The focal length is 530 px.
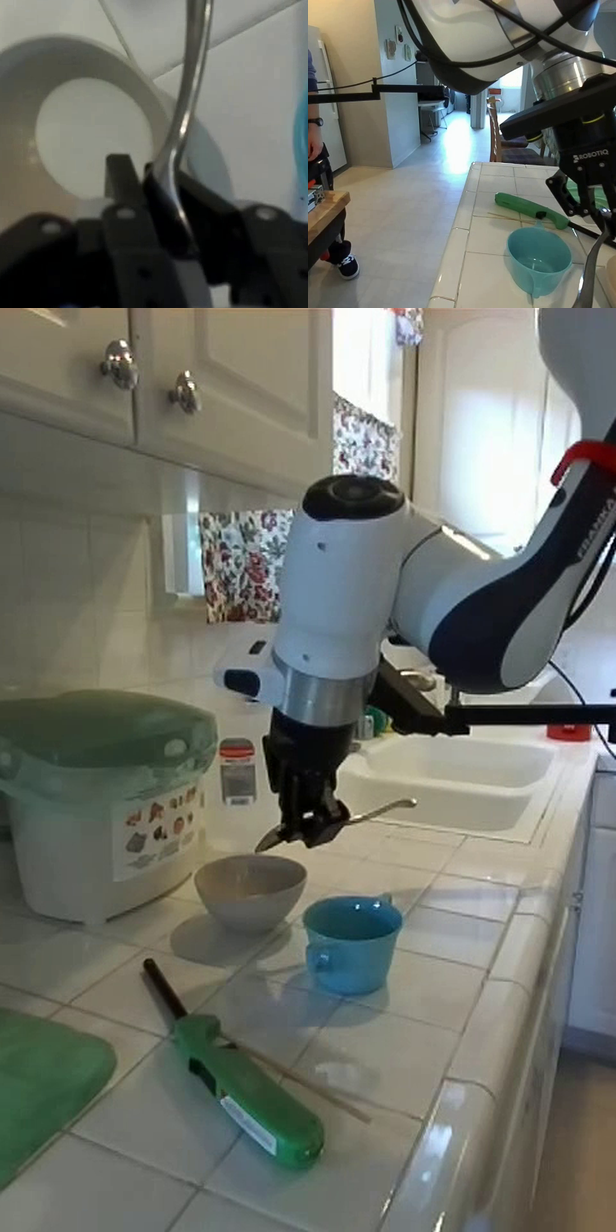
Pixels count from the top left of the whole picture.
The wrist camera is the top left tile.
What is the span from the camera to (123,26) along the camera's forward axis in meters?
0.29

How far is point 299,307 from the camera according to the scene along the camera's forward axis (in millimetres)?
95

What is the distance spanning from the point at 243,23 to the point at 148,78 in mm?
54

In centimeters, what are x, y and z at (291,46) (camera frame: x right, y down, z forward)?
(6.3, -5.1, 26.6)

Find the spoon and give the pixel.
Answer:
(200, 0)

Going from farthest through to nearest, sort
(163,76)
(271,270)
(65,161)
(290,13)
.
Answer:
(65,161) → (163,76) → (290,13) → (271,270)

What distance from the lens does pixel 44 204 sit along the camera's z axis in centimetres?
30.0

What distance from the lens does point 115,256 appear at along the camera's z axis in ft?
0.34

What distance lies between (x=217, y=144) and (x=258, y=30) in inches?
2.39

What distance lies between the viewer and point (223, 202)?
13.8cm

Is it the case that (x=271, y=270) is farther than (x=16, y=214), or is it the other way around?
(x=16, y=214)

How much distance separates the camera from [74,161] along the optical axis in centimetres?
31.3

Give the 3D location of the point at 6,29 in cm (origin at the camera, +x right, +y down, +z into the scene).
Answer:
(-8.8, -7.5, 30.7)

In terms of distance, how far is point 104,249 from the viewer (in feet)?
0.39

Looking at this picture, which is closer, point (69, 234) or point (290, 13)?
point (69, 234)

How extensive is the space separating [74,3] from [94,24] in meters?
0.02

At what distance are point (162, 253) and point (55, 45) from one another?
193mm

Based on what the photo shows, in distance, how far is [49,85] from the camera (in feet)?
0.99
